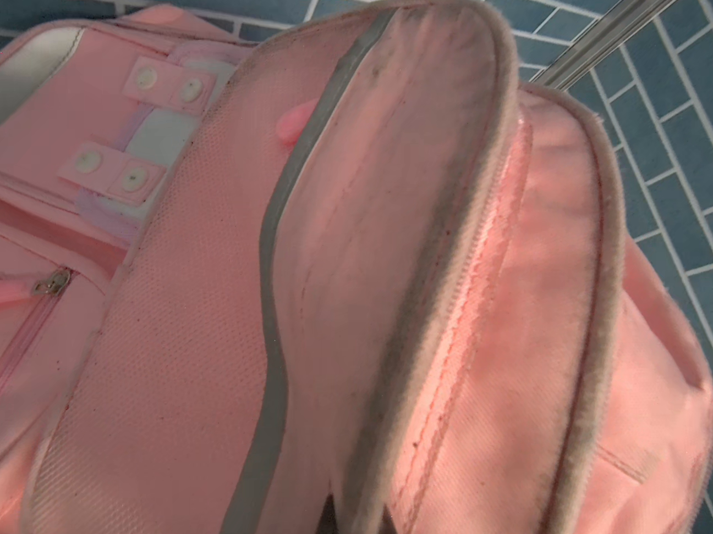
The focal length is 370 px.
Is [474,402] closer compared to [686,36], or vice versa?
[474,402]

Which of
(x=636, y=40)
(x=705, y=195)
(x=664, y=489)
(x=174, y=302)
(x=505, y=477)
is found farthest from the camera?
(x=636, y=40)

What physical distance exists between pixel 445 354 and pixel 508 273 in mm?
29

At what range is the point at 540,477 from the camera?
83mm

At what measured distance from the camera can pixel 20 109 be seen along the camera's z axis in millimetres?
230

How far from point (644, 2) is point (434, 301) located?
62.2cm

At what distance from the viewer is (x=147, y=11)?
0.972 feet

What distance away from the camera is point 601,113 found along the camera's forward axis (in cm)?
57.0

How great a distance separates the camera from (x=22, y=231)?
0.197 meters

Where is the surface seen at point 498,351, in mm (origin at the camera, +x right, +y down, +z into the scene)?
(36, 20, 93)

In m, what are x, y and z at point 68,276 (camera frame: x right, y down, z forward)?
(-0.152, 0.005, 0.192)

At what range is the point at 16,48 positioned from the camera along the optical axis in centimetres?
23.5

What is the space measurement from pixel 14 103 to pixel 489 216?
0.290 metres

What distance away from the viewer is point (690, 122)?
0.488m

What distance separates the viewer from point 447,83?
0.111 m

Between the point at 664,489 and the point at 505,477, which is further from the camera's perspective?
the point at 664,489

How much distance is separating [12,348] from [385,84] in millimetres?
204

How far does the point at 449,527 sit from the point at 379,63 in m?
0.132

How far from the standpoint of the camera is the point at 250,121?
0.164m

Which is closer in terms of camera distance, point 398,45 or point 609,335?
point 609,335

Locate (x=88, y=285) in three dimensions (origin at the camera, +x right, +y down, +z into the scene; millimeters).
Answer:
(-142, 9, 194)

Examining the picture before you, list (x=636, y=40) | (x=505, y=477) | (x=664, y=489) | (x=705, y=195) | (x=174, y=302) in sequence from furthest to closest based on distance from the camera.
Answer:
(x=636, y=40), (x=705, y=195), (x=174, y=302), (x=664, y=489), (x=505, y=477)

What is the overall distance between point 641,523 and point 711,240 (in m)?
0.537
